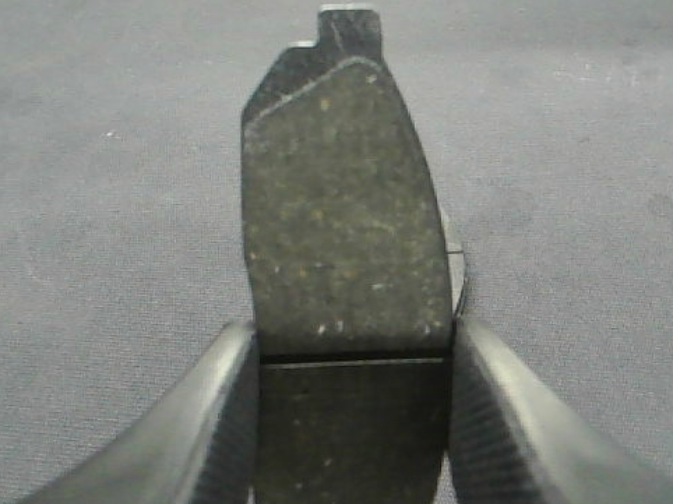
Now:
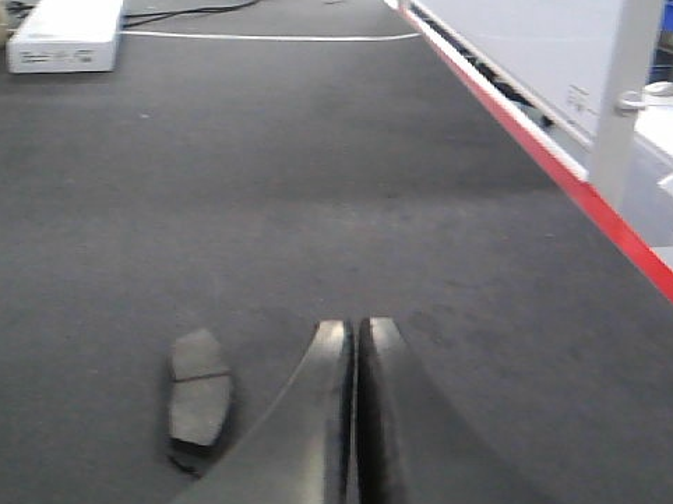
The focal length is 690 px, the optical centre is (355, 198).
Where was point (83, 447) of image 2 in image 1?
hidden
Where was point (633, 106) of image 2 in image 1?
out of view
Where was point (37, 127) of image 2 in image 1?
out of view
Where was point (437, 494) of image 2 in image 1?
on the gripper
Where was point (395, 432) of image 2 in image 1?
on the gripper
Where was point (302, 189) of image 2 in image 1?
[528, 34]
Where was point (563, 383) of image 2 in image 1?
out of view
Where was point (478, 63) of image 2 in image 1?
out of view
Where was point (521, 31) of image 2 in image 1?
out of view
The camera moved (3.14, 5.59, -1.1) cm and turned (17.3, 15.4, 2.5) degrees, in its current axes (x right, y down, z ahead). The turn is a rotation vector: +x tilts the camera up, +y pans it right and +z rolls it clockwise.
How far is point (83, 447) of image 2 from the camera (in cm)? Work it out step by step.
Match in image 1: hidden, so can't triangulate
Depth by eye ≈ 37.4 cm
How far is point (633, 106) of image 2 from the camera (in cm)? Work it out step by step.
Match in image 1: out of view, so can't triangulate
Depth by eye ≈ 68.8 cm
